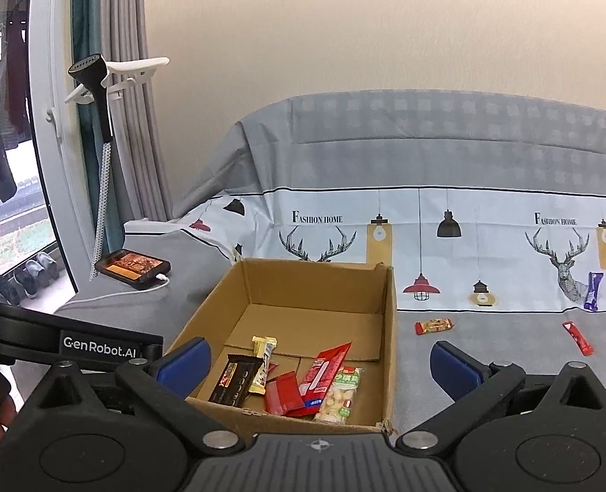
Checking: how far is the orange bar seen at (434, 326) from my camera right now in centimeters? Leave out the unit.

58.9

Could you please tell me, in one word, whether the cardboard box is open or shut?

Open

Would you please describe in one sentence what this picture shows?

A black gripper with blue pads faces a cardboard box holding several packaged snacks, with a few more wrapped items on a grey fabric surface and a phone-like device connected to a white cable on the left.

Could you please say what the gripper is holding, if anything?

The gripper is not holding anything.

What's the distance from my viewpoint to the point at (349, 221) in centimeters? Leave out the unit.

81.1

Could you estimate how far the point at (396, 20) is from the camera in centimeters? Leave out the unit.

79.6

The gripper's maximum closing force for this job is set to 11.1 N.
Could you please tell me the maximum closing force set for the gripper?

The maximum closing force is set to 11.1 N.

